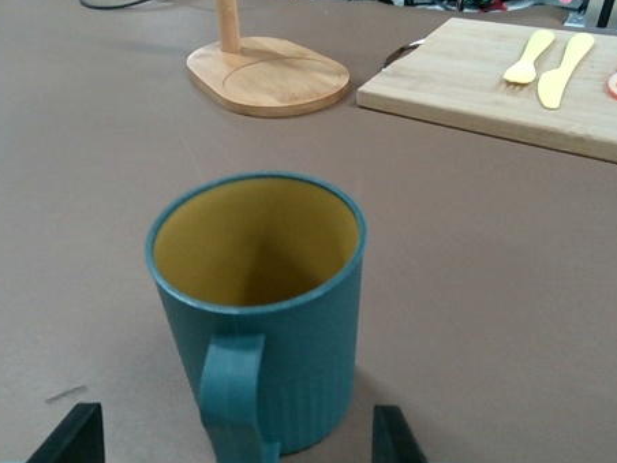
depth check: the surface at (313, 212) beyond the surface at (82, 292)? Nope
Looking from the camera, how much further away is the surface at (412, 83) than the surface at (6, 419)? 256mm
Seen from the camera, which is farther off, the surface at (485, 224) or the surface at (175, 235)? The surface at (485, 224)
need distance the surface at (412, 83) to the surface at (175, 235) 348mm
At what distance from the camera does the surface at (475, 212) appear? 366mm
